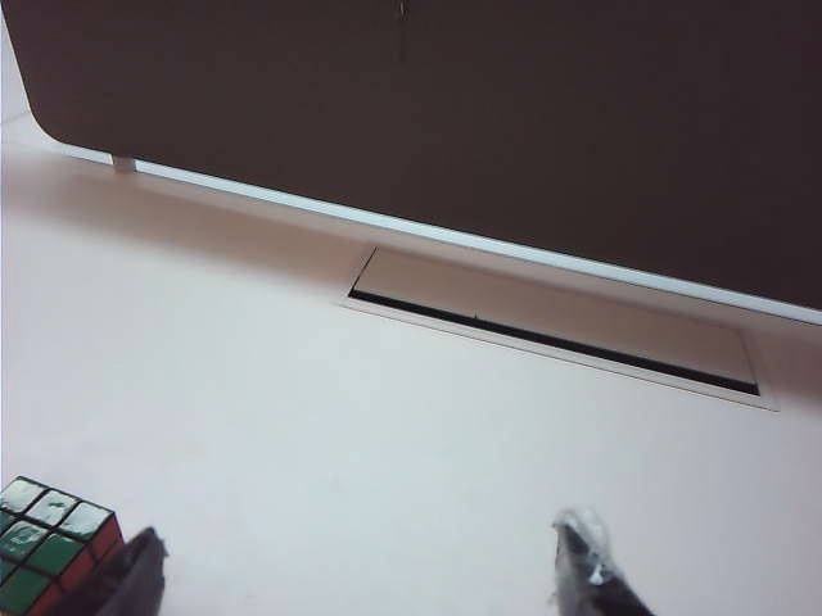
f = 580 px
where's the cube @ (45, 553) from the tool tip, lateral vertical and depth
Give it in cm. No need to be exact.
Left: 16 centimeters / down: 15 centimeters / forward: 10 centimeters
